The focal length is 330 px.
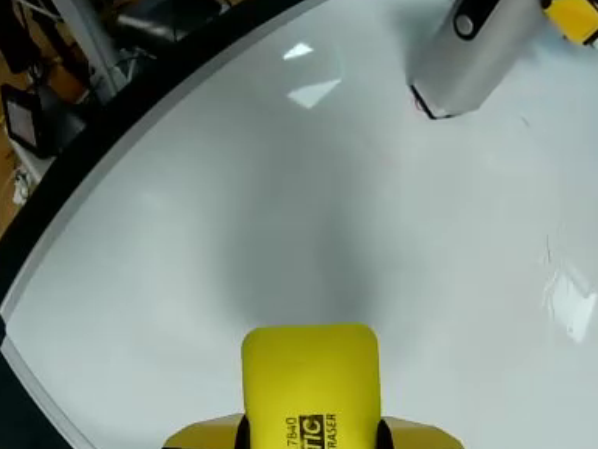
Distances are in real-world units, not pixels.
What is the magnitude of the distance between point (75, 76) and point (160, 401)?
1.559 m

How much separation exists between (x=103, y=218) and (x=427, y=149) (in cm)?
24.1

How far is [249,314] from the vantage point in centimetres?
18.9

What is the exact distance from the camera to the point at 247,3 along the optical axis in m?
0.284

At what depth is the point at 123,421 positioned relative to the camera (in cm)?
16.4

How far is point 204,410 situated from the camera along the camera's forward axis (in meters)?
0.170

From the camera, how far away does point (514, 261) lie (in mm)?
206

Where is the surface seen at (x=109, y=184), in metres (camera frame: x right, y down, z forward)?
(-0.139, -0.035, 0.213)

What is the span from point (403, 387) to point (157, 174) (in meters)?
0.217

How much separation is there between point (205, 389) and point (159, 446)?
5.5 cm

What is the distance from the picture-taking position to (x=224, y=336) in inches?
7.26

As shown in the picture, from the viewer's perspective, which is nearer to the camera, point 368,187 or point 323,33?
point 368,187

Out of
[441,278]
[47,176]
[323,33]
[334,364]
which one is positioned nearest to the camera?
[334,364]

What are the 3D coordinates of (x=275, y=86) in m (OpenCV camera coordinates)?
(-0.019, -0.109, 0.241)

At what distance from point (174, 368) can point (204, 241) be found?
0.082m

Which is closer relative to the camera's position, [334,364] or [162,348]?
[334,364]

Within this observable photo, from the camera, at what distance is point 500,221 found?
215 mm

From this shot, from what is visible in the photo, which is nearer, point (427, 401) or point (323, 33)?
point (427, 401)

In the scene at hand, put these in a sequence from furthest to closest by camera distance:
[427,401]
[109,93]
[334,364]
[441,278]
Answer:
[109,93] → [441,278] → [427,401] → [334,364]

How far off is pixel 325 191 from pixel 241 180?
5.6cm

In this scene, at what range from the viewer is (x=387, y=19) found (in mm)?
277

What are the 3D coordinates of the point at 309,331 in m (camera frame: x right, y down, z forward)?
(0.003, 0.034, 0.101)

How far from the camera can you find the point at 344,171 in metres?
0.219
